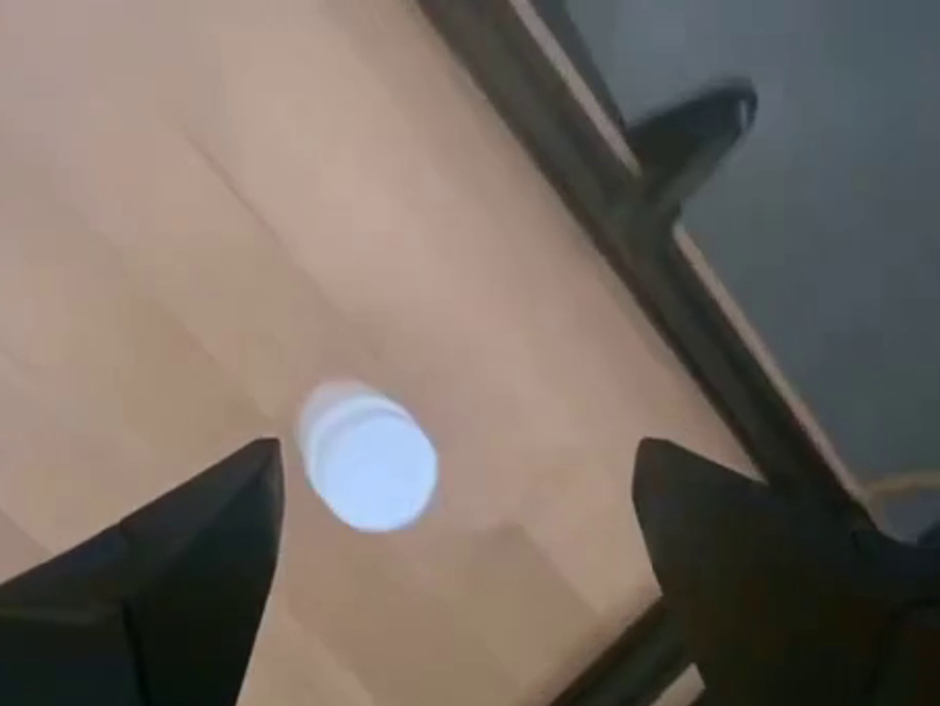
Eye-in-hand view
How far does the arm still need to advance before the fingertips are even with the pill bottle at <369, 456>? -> 9.6 cm from the fingertips.
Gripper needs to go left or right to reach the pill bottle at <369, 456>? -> Left, as far as I can tell.
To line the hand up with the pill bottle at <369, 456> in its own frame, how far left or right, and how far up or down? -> The gripper should go 1.7 cm left and 4.6 cm down.
